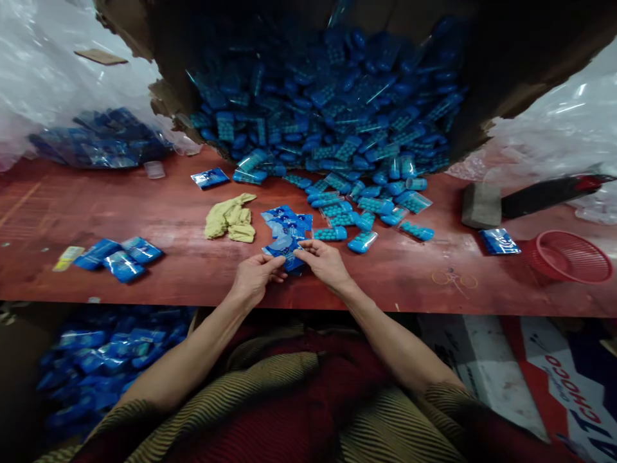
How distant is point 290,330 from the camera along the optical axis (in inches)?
15.32

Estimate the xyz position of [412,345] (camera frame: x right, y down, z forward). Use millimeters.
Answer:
(138, 202, 278)

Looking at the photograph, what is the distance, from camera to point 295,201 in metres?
0.46

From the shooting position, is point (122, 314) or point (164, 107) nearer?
point (164, 107)

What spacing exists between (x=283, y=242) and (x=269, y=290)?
0.12 m

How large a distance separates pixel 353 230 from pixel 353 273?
0.390 feet

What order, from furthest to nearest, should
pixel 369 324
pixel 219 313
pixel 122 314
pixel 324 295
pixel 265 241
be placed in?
pixel 122 314 > pixel 265 241 > pixel 324 295 > pixel 369 324 > pixel 219 313

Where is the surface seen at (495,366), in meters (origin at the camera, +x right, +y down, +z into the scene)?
(0.623, 0.596, 0.712)

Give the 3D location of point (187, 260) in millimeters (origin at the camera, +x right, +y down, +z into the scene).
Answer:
(-227, 72, 365)

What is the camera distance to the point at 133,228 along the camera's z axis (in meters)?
0.39

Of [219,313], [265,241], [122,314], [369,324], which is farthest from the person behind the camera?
[122,314]

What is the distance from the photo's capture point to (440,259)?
1.412 ft

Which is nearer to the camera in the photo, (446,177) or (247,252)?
(247,252)

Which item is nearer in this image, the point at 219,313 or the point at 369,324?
the point at 219,313

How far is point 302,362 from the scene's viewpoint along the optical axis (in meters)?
0.27

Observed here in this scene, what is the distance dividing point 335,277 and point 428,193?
0.40 m

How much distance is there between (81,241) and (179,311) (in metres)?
0.29

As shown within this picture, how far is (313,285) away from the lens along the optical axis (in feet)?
1.20

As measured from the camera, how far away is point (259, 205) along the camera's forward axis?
1.447 feet

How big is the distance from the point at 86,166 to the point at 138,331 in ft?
1.61

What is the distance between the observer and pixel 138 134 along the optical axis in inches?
16.64

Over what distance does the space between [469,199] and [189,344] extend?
0.65 m

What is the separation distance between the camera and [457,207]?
0.51m
